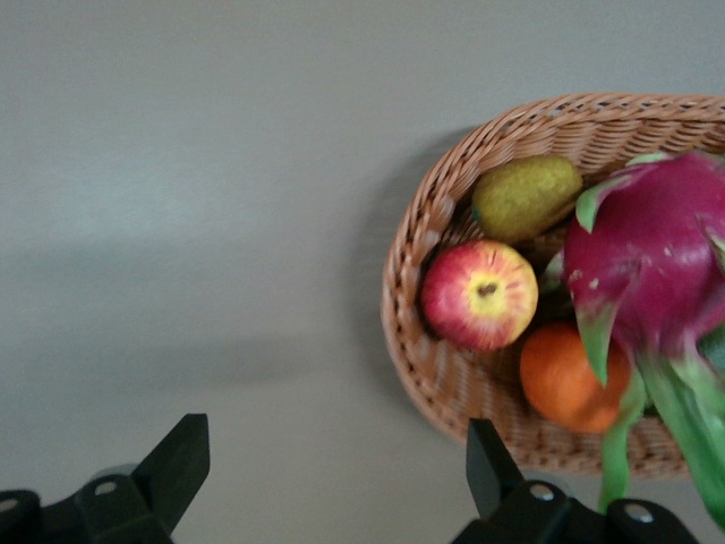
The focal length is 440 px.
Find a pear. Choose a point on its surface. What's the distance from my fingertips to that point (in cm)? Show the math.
Where the fingertips would meet: pixel (338, 442), depth: about 16.4 cm
Pear: pixel (526, 195), depth: about 26.2 cm
Forward = object depth - fingertip depth = 26.2 - 16.4 = 9.8 cm
Right of the fingertips: about 10.6 cm
Down from the fingertips: about -11.1 cm
Total distance = sqrt(forward^2 + right^2 + down^2) = sqrt(9.8^2 + 10.6^2 + (-11.1)^2) = 18.2 cm
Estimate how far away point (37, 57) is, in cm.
31.1
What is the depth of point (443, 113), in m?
0.32
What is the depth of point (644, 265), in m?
0.23
